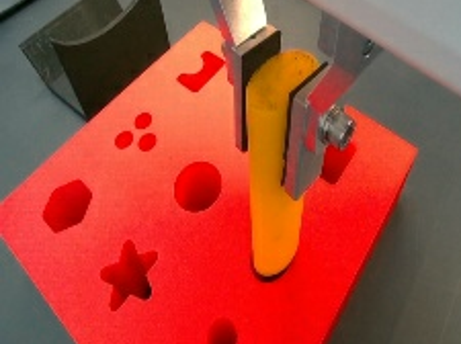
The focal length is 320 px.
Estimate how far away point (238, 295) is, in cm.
19.6
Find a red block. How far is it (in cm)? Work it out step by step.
Location: (150, 275)
Edge pixels: (43, 165), (331, 331)
Size in the image = √((331 − 43)² + (331 − 165)²) = 332 px
True size ≈ 23.1 cm
Distance = focal length × true size / size in the image = 320 × 23.1 / 332 = 22.3 cm
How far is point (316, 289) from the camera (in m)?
0.196
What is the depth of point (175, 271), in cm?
20.5
